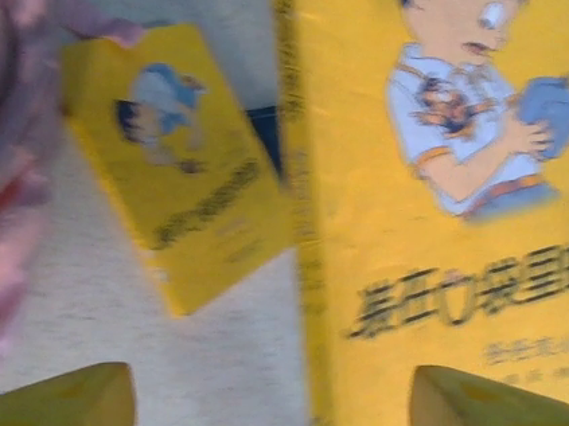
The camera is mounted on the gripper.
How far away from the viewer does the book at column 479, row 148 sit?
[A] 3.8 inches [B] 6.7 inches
[B]
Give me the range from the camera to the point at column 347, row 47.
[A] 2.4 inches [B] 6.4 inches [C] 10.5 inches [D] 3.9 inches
[B]
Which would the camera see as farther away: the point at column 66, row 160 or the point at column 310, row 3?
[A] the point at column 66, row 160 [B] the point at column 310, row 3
[A]
